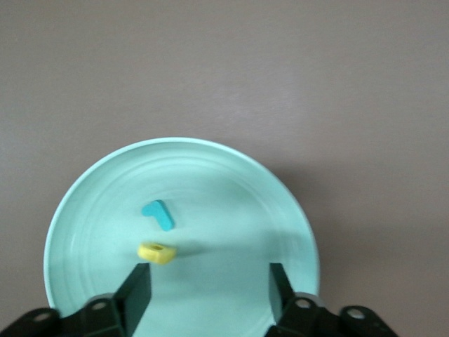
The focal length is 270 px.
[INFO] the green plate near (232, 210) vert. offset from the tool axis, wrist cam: 2.9 centimeters up
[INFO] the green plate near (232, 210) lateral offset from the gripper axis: 1.5 centimeters to the right
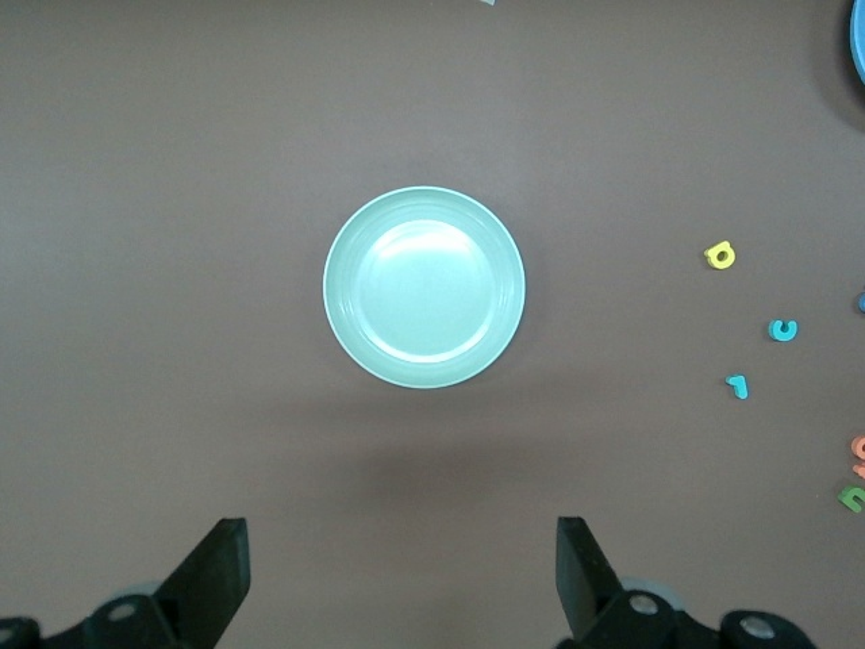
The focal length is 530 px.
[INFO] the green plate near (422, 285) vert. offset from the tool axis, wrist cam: 7.5 centimeters up
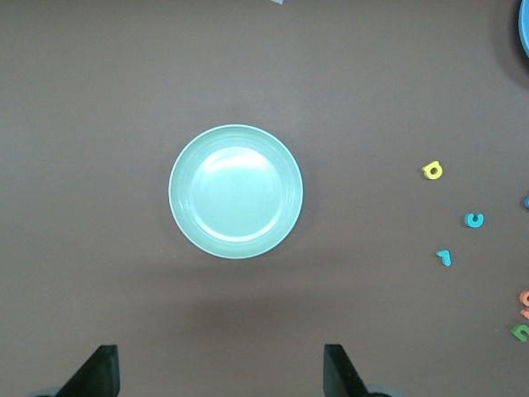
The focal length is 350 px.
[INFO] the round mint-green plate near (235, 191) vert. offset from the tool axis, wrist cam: 7.3 centimeters up
